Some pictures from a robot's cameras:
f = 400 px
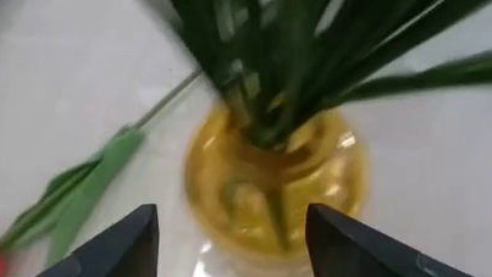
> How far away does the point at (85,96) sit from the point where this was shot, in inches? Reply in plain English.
Seen from the camera, the point at (85,96) lies at a depth of 10.5in.
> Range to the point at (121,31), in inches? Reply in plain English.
The scene depth at the point at (121,31) is 11.5in.
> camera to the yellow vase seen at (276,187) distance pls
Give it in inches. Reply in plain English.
In this image, the depth of the yellow vase seen at (276,187) is roughly 4.7in.
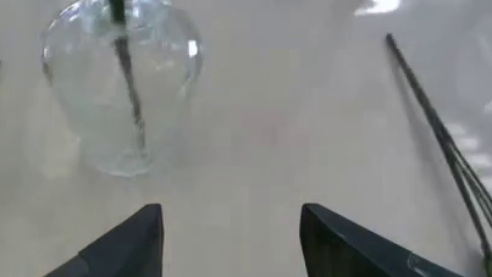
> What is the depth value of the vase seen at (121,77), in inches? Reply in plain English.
The scene depth at the vase seen at (121,77) is 6.3in.
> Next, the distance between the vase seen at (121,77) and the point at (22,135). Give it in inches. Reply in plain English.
Going straight from the vase seen at (121,77) to the point at (22,135) covers 4.2in.
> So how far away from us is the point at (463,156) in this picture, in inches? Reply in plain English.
Relative to the camera, the point at (463,156) sits at a depth of 11.9in.
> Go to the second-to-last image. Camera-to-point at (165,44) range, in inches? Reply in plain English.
The point at (165,44) has a depth from the camera of 11.2in.
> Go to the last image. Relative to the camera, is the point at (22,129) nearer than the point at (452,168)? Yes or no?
yes
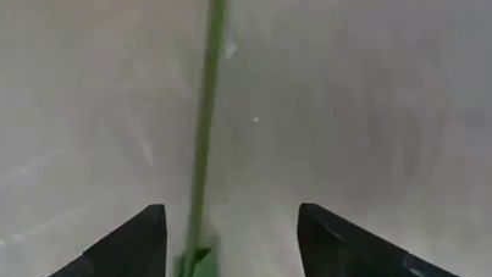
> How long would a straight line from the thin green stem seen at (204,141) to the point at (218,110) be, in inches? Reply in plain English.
As the crow flies, the thin green stem seen at (204,141) to the point at (218,110) is 0.4in.
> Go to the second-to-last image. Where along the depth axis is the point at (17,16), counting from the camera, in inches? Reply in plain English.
Looking through the camera, the point at (17,16) is about 10.5in away.
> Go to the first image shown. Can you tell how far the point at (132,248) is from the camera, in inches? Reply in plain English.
The camera is separated from the point at (132,248) by 3.0in.
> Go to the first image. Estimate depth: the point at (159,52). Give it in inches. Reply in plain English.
The camera sees the point at (159,52) at a depth of 11.1in.
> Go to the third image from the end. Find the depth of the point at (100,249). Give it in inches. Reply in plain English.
The camera is separated from the point at (100,249) by 2.9in.
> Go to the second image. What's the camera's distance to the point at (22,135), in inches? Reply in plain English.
The camera's distance to the point at (22,135) comes out to 8.7in.
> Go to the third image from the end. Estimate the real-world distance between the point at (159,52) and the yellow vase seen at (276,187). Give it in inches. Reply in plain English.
The Euclidean distance from the point at (159,52) to the yellow vase seen at (276,187) measures 7.6in.
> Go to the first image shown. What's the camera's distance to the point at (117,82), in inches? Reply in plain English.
The camera's distance to the point at (117,82) comes out to 10.7in.
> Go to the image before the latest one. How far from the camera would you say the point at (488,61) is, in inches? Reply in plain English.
The point at (488,61) lies at roughly 14.5in from the camera.
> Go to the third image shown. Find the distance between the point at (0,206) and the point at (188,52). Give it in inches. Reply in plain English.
The point at (0,206) and the point at (188,52) sit about 4.0in from each other.
